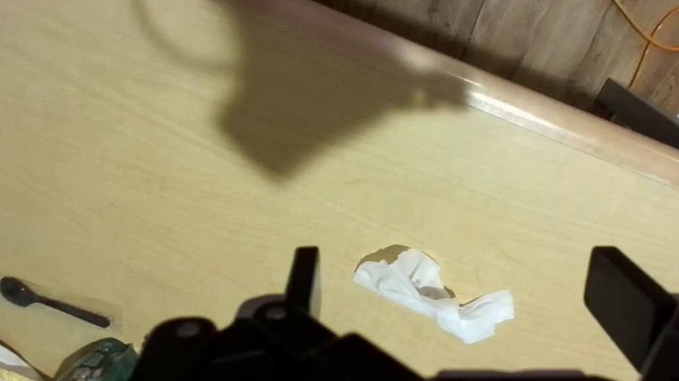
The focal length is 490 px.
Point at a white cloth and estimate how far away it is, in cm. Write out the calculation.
Position in the image: (437, 306)
Edges: (364, 261), (500, 323)
Size in the image = √((500 − 364)² + (323 − 261)²) = 149 px
Actual size ≈ 14.7 cm
Distance = focal length × actual size ÷ size in the image = 490 × 14.7 ÷ 149 = 48.3 cm
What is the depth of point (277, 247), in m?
0.494
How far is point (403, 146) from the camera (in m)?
0.426
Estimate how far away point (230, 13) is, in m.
0.399
